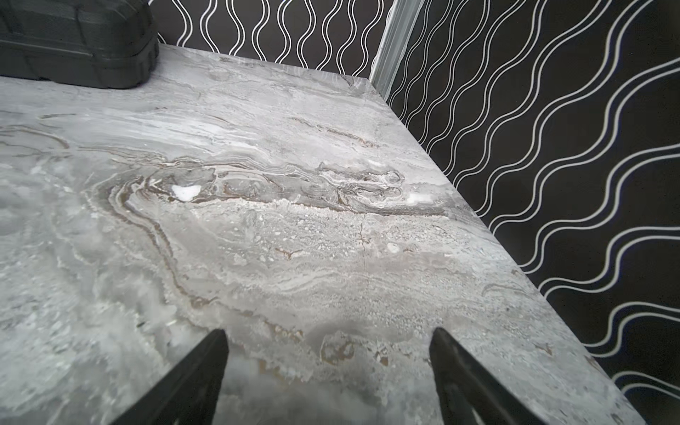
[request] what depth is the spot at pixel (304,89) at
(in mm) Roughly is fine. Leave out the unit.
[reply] 382
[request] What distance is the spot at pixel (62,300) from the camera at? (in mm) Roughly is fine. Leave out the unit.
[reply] 125
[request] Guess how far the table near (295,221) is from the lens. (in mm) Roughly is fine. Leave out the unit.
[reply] 199
